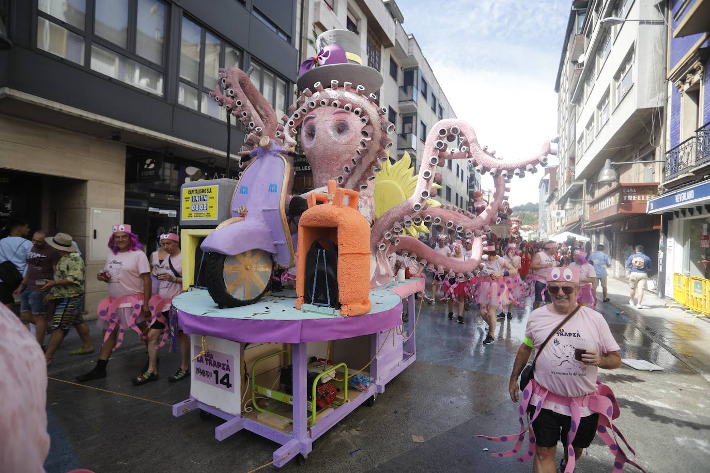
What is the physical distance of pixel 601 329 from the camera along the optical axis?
7.91 ft

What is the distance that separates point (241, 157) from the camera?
4605 mm

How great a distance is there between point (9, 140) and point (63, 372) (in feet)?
13.0

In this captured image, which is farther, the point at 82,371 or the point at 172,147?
the point at 172,147

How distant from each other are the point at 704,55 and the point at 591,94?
12.5 meters

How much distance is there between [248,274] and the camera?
3344 mm

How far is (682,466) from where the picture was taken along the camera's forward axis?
2.93m

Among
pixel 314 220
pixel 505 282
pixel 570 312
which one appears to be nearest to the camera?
pixel 570 312

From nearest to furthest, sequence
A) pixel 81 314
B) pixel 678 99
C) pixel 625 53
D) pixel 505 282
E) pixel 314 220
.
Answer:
pixel 314 220
pixel 81 314
pixel 505 282
pixel 678 99
pixel 625 53

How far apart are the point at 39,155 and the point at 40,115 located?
75 cm

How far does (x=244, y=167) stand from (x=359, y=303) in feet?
7.81

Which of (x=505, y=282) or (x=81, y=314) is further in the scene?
(x=505, y=282)

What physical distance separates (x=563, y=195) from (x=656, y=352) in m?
31.8

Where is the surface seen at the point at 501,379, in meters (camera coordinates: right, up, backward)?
(1.88, -1.84, -4.64)

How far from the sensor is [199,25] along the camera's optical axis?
8594 millimetres

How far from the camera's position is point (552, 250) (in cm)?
751

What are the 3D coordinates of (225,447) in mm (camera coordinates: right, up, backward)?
(-1105, -1795, -3064)

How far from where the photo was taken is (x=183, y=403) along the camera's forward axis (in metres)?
3.36

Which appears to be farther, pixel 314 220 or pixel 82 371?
pixel 82 371

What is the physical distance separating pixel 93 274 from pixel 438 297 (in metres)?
8.36

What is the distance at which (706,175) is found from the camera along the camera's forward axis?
8.98 meters

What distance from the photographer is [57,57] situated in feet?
19.8

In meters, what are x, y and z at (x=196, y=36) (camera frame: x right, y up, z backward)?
(-3.77, 4.75, -8.57)
